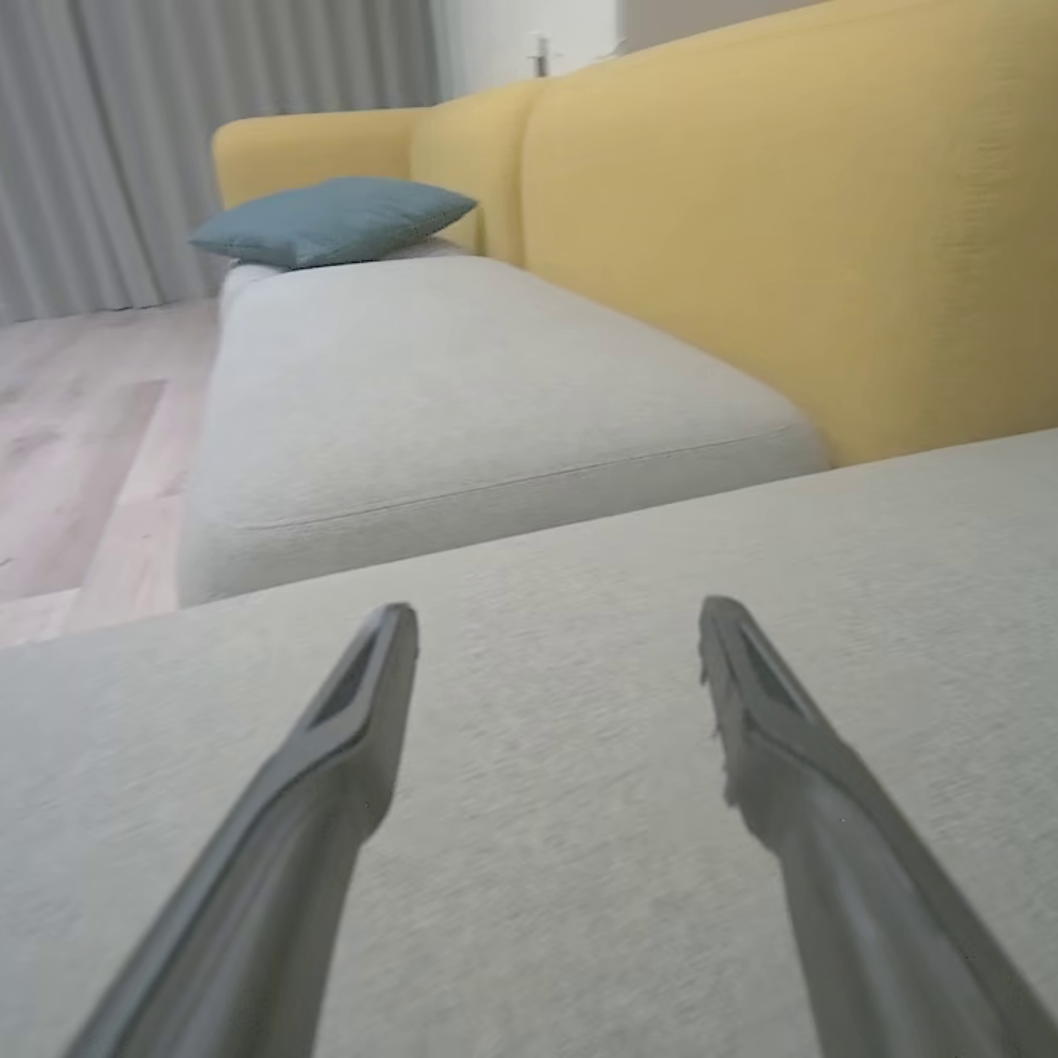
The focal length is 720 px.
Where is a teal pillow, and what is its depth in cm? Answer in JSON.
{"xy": [335, 222], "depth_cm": 144.8}
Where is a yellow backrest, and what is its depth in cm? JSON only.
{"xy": [883, 188], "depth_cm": 57.8}
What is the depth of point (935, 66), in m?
0.53
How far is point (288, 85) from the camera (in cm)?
298.4
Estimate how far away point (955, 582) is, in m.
0.31
